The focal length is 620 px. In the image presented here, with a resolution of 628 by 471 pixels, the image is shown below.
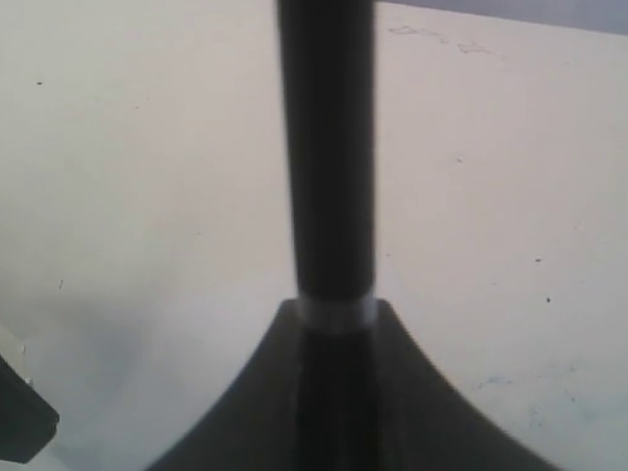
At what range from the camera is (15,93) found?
42.8 cm

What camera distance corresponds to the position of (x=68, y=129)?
16.03 inches

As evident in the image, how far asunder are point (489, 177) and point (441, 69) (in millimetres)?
95

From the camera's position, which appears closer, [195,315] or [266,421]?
[266,421]

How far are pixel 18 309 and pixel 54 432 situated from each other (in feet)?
0.292

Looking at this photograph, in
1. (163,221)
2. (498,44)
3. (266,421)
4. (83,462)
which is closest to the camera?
(266,421)

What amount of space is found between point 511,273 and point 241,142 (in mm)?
182

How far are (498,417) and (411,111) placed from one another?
0.642ft

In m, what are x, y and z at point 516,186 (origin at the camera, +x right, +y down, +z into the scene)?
(0.119, -0.029, 0.362)

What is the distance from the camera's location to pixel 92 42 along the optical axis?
45.3 cm

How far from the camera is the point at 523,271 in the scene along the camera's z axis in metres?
0.333

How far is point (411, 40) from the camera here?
0.435 metres

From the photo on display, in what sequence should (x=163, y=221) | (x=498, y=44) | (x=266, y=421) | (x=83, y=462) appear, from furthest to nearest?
(x=498, y=44) > (x=163, y=221) > (x=83, y=462) > (x=266, y=421)

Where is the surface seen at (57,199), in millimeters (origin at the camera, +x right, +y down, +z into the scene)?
(-155, -22, 377)

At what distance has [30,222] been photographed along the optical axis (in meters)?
0.369

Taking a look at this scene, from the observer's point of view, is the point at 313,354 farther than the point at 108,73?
No

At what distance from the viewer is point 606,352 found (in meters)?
0.308

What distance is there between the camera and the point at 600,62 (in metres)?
0.412

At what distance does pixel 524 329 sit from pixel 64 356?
0.232 meters

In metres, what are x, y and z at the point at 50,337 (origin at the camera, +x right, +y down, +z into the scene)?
(-0.135, 0.052, 0.329)

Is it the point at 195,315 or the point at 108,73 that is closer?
the point at 195,315

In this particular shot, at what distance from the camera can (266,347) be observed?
4.01 inches

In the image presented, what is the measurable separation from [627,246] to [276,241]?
0.629 feet
